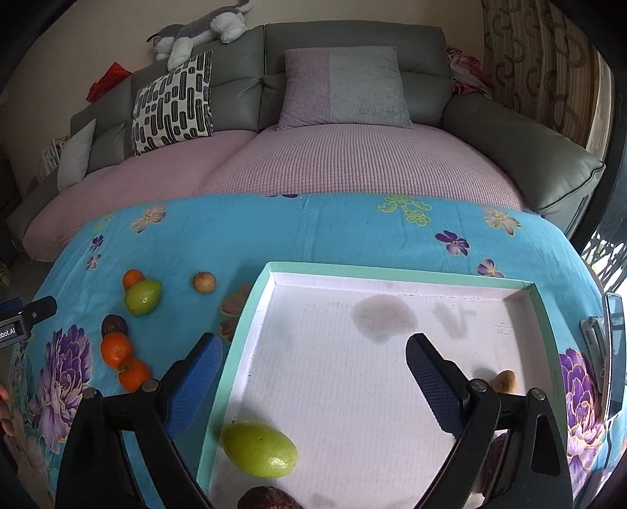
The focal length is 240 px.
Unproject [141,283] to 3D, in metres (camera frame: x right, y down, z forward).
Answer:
(-0.194, 0.016, 0.223)

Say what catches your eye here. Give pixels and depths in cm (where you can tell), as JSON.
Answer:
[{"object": "green mango", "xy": [260, 449], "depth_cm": 11.2}, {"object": "small brown fruit", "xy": [506, 381]}, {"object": "dark fruit", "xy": [267, 499]}]

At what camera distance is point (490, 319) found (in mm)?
187

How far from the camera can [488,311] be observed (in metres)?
0.194

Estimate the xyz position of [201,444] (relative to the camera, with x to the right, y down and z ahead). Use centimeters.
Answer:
(-8.8, 13.8, 13.7)

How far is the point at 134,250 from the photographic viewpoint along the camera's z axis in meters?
0.303

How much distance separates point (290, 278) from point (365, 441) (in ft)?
0.514

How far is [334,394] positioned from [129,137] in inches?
54.82

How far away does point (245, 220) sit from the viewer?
0.320m

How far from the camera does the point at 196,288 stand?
0.769 ft

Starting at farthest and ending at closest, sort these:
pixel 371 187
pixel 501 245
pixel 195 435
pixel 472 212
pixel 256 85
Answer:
1. pixel 256 85
2. pixel 371 187
3. pixel 472 212
4. pixel 501 245
5. pixel 195 435

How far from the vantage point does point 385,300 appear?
216 mm

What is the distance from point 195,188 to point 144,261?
0.907ft

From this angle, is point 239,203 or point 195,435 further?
point 239,203

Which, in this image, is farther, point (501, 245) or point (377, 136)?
point (377, 136)

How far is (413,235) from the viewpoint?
0.276 metres

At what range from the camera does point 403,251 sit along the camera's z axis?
0.260 m

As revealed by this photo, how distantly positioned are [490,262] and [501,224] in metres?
0.107
